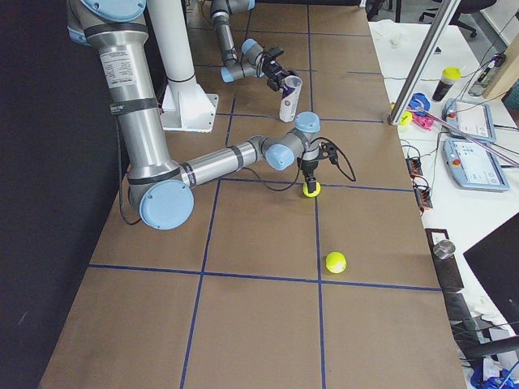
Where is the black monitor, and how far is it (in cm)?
(493, 261), 89.4 cm
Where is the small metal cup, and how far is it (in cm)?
(443, 249), 108.3 cm
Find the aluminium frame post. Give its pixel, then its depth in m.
(446, 14), 1.016 m
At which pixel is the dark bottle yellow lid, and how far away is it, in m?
(449, 74), 1.561 m
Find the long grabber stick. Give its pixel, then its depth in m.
(478, 142), 1.473 m
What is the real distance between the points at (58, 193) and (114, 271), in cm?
31.5
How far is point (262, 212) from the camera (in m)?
1.163
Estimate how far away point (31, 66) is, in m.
0.802
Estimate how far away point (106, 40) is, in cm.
54.9
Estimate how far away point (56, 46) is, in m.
0.881
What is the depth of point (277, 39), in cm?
188.3
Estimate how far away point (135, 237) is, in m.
1.105
